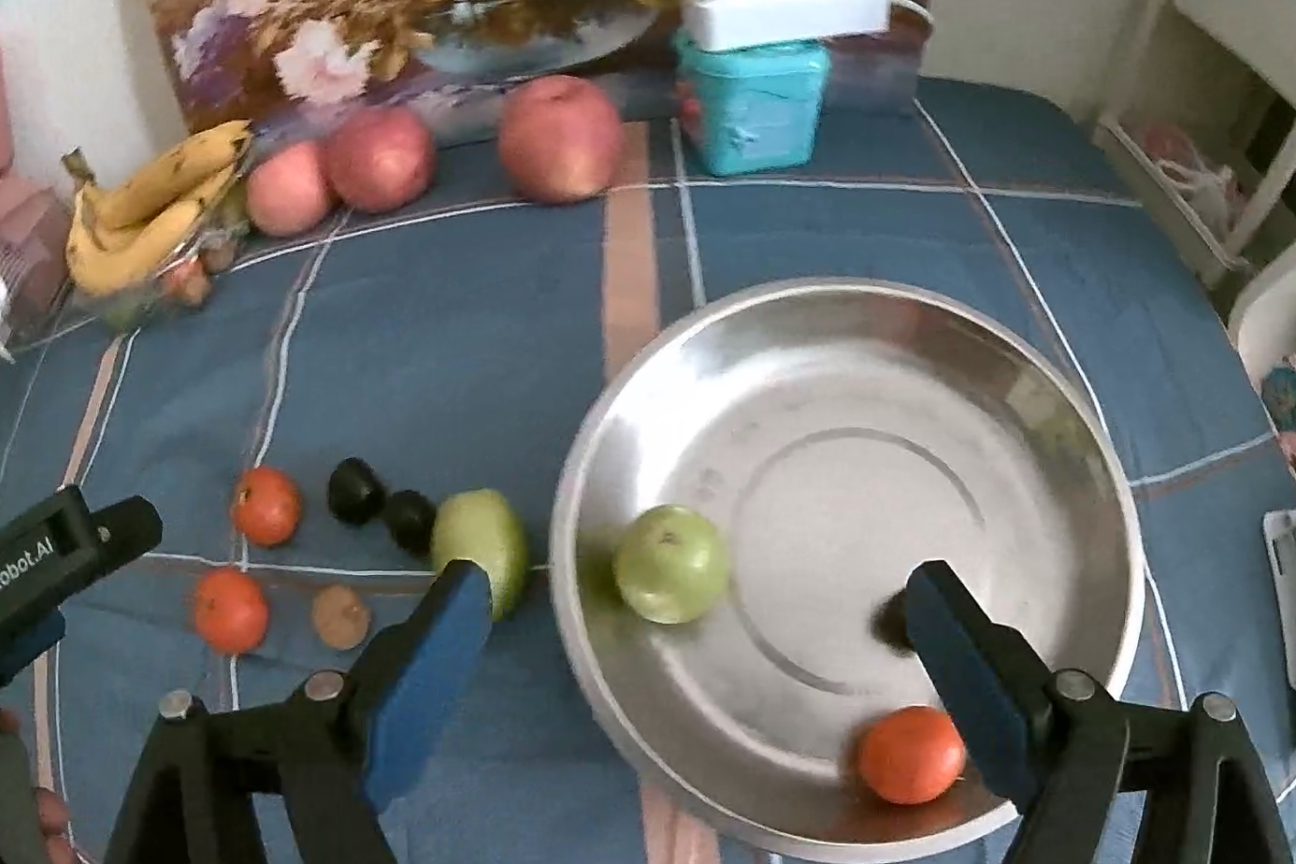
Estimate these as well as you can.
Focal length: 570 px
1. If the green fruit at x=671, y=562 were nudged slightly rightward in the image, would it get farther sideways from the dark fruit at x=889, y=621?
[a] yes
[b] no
b
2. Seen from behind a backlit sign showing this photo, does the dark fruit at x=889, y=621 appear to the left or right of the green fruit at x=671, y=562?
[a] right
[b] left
b
